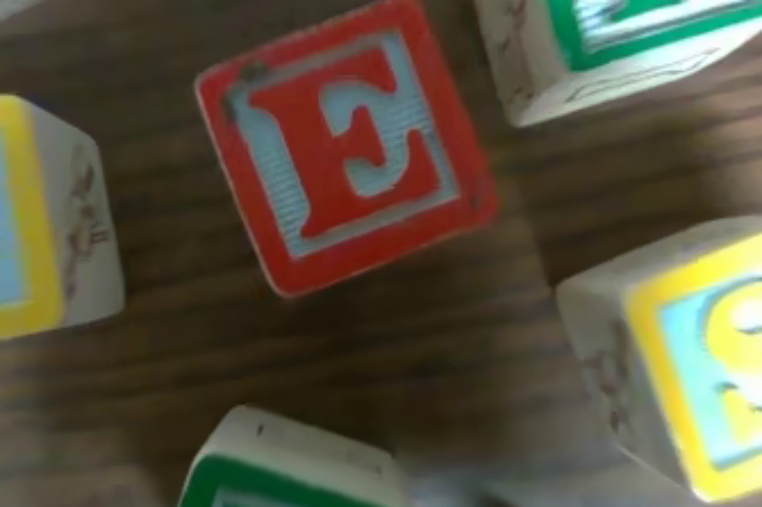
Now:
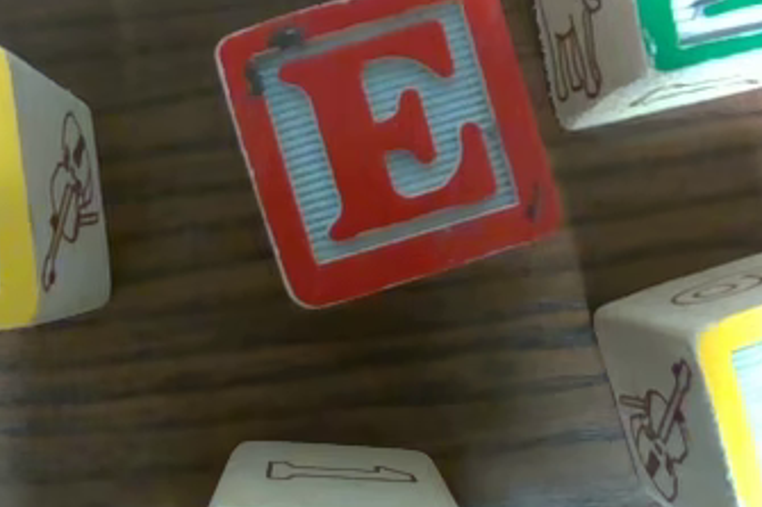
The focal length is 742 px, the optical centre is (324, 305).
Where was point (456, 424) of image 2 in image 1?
[438, 396]
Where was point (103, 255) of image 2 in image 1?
[116, 267]
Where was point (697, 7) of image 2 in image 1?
[602, 16]
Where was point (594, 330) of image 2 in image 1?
[556, 305]
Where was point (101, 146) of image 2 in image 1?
[107, 173]
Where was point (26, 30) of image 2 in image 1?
[36, 78]
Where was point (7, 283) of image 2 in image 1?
[36, 294]
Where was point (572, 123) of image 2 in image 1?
[518, 121]
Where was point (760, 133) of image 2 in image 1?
[691, 116]
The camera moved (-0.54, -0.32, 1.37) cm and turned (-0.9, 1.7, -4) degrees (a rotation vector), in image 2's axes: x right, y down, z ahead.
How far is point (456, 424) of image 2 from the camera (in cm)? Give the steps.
Same point in image 1: (438, 396)
Lens distortion: small
Without the rotation = (438, 396) rotated by (0.9, -1.7, 4) degrees = (409, 391)
Shift in x = 409 - 456 = -47 px
Pixels from centre = 409 - 324 = 85 px
Depth = (focal length * move right - pixels from centre * move ahead) / shift = (742 * (-0.54) - 85 * 1.37) / (-47) = (-400.68 - 116.45) / (-47) = -517.13 / (-47) = 11.0 cm
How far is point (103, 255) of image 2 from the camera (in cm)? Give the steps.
Same point in image 1: (116, 267)
Lens distortion: small
Without the rotation = (116, 267) rotated by (0.9, -1.7, 4) degrees = (95, 240)
Shift in y = 240 - 255 = -15 px
Pixels from centre = 240 - 305 = -65 px
Depth = (focal length * move down - pixels from centre * move ahead) / shift = (742 * (-0.32) - (-65) * 1.37) / (-15) = (-237.44 - (-89.05)) / (-15) = -148.39 / (-15) = 9.9 cm
